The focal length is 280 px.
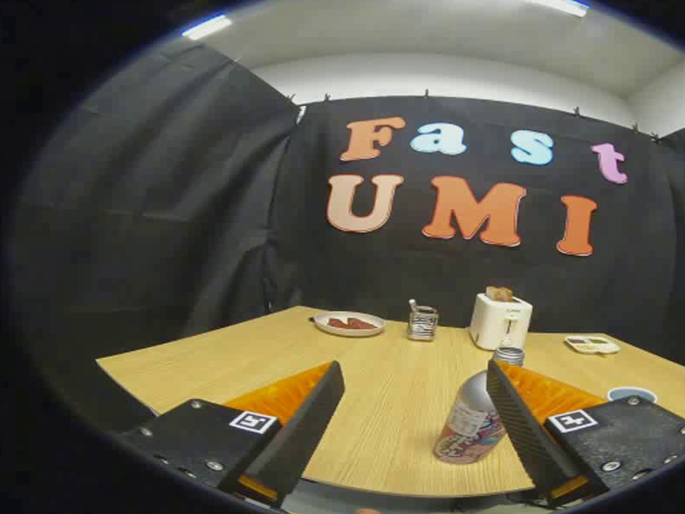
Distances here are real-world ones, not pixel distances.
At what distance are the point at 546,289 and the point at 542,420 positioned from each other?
89.4 centimetres

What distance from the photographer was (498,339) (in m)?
0.598

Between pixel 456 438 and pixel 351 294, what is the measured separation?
2.661 feet

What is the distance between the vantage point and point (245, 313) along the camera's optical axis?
1.112 m

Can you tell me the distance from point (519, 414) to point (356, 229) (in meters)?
0.960

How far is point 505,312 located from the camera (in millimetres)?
599

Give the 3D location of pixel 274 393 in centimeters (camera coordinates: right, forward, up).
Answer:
(-3.5, 11.3, -6.9)

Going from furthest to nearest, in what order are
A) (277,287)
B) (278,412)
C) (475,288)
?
1. (277,287)
2. (475,288)
3. (278,412)

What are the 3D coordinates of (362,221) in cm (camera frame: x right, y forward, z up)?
(7.0, 101.0, 14.6)

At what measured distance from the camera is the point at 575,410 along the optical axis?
62 mm

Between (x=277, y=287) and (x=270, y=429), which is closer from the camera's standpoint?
(x=270, y=429)

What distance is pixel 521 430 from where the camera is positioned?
0.230 feet

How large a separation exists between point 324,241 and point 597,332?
3.558 ft

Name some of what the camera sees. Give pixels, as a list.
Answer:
- wooden table [385,412]

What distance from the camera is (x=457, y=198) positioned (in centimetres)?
87.4

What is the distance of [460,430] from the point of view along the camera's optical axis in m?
0.205

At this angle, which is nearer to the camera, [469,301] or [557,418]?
[557,418]

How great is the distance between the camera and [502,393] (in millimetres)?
101
